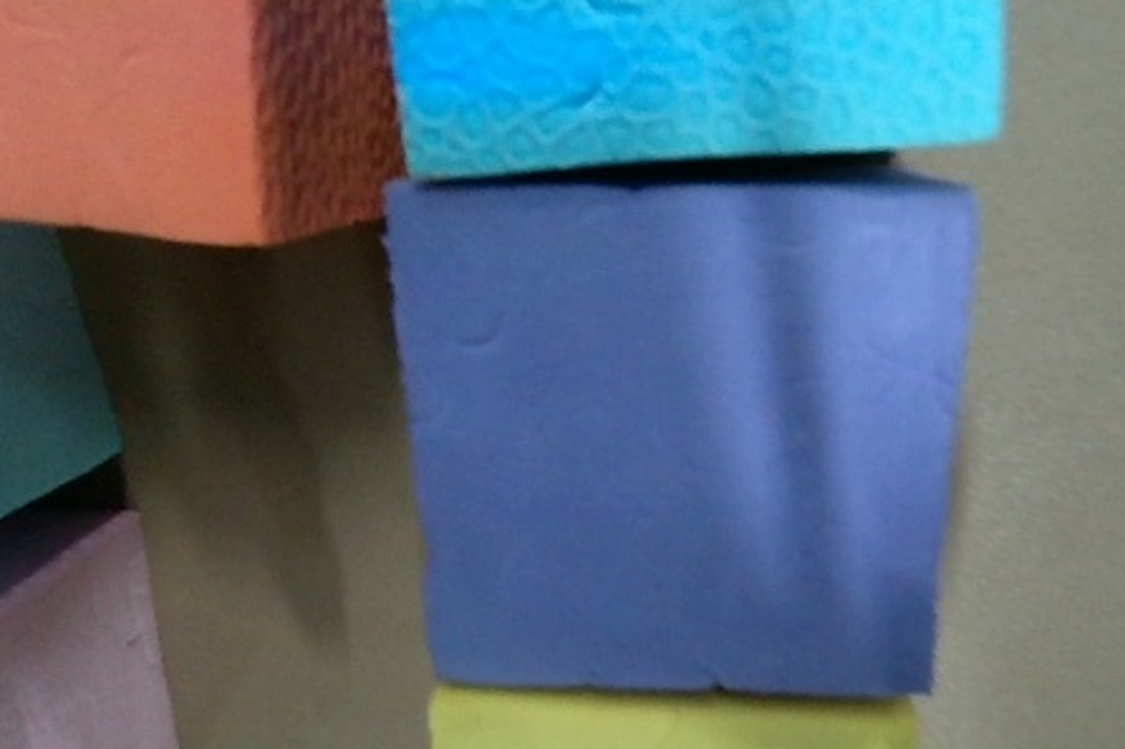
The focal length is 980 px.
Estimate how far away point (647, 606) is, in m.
0.116
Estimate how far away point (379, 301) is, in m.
0.163
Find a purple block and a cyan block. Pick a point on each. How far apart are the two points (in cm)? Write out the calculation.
Purple block: pixel (682, 452), depth ≈ 10.9 cm
Cyan block: pixel (694, 11), depth ≈ 9.0 cm
Gap in the image plane ≈ 4.0 cm
Depth gap = 10.9 - 9.0 = 1.9 cm
Total distance = √(gap in the image plane² + depth gap²) = √(4.0² + 1.9²) = 4.4 cm
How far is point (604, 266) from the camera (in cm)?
10.1
